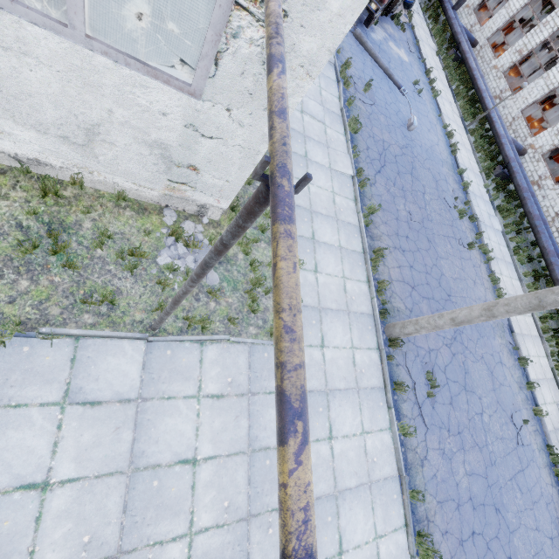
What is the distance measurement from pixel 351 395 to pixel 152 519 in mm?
4628

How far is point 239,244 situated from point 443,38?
94.2ft

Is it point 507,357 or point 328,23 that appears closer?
point 328,23

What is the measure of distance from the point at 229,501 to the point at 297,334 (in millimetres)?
5228

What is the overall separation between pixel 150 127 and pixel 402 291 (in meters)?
8.40

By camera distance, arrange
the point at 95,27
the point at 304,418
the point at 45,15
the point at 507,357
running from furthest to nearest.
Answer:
the point at 507,357 > the point at 95,27 > the point at 45,15 > the point at 304,418

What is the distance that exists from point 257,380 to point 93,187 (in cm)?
495

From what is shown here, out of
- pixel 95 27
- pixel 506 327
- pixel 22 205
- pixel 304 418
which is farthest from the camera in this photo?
pixel 506 327

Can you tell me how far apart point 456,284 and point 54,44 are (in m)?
13.1

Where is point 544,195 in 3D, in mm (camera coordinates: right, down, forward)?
(18998, -6041, 20031)

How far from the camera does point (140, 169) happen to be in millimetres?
4957

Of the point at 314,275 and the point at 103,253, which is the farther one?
the point at 314,275

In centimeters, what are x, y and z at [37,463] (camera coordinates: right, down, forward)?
(-330, 250, 381)

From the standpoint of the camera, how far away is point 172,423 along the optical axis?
477cm

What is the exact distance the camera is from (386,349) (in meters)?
8.06

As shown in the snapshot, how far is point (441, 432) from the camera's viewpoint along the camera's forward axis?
8117mm

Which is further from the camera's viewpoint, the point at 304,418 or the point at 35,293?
the point at 35,293

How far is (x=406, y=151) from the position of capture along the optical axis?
13.1 metres

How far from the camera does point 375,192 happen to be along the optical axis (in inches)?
414

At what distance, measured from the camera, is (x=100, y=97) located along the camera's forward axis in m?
3.71

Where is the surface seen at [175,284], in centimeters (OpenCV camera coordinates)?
(-205, 10, 554)

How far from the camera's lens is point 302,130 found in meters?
9.43

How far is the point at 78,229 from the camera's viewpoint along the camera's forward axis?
498 cm
